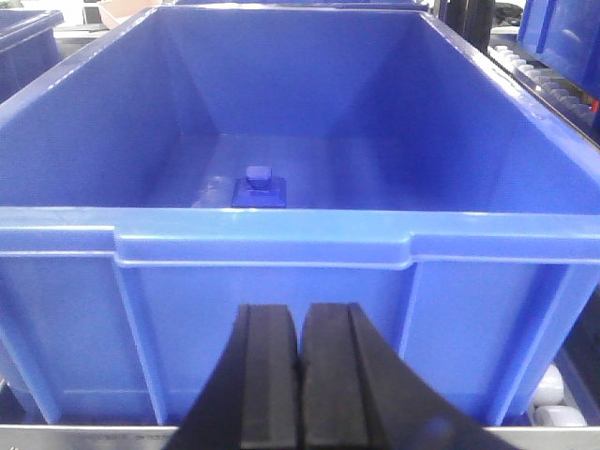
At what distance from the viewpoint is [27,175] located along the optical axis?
0.984ft

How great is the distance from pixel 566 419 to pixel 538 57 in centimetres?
89.2

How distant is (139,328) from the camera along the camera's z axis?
235 millimetres

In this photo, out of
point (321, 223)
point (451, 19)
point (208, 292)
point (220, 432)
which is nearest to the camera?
point (220, 432)

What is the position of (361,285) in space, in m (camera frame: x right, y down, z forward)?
(0.029, 0.037, 0.223)

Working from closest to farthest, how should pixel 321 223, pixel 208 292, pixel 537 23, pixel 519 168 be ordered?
1. pixel 321 223
2. pixel 208 292
3. pixel 519 168
4. pixel 537 23

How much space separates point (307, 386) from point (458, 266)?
0.16m

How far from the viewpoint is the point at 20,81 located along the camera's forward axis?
1.673 feet

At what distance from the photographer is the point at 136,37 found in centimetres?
50.1

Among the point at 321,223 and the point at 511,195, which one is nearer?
the point at 321,223

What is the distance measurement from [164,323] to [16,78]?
1.325 feet

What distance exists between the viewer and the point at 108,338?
24.8 centimetres

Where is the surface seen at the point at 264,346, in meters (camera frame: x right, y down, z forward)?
(-0.007, 0.027, 0.090)

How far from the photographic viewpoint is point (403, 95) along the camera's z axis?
0.61 m

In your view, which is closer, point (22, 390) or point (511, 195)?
point (22, 390)

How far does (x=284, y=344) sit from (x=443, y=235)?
12.8 centimetres

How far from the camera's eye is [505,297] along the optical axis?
0.761ft

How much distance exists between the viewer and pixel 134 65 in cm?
49.2

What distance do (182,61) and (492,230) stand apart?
1.691ft

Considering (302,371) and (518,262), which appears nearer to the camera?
(302,371)

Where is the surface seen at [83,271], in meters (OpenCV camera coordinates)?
(-0.101, 0.029, 0.218)

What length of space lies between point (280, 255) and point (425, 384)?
4.95 inches

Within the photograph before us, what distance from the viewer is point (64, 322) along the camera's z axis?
0.788ft
